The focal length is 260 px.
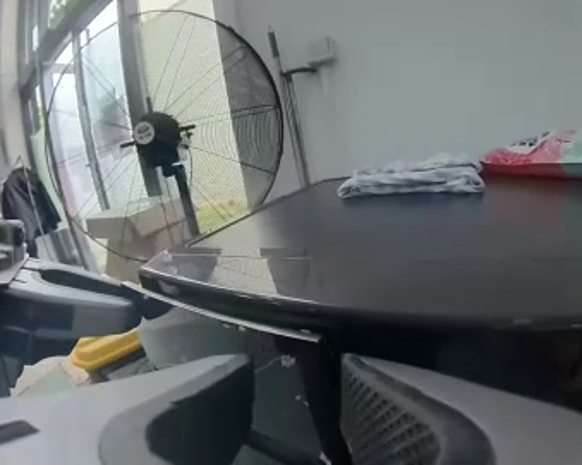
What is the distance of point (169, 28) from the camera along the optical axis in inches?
49.89

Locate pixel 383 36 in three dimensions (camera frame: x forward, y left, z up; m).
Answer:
(0.658, -0.289, 0.609)

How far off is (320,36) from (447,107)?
1.541 ft

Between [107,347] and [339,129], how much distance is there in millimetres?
911

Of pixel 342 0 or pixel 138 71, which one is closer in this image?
pixel 342 0

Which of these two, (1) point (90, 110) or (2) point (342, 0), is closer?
(2) point (342, 0)

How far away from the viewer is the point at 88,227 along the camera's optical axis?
4.072 ft

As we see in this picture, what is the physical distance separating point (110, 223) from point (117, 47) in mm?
1487

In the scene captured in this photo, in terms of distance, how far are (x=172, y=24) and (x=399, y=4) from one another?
1.384m

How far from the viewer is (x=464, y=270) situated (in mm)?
111

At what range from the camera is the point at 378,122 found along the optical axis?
75.6 cm

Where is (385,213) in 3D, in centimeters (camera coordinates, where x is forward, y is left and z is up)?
(21.2, -8.1, 1.6)

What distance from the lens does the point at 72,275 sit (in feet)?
0.636

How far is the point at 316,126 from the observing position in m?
0.834

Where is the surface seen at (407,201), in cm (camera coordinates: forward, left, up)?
(25.6, -12.3, 3.2)

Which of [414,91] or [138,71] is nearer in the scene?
[414,91]

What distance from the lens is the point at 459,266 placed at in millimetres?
114

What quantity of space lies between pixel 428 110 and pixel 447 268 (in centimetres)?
77.0

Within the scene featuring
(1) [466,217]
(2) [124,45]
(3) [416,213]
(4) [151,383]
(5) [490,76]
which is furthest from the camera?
(2) [124,45]

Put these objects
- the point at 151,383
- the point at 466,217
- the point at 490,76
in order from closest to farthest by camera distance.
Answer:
the point at 151,383, the point at 466,217, the point at 490,76

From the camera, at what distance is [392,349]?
99 mm

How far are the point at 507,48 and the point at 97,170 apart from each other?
284.4 centimetres

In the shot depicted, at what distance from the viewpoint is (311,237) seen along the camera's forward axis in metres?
0.178
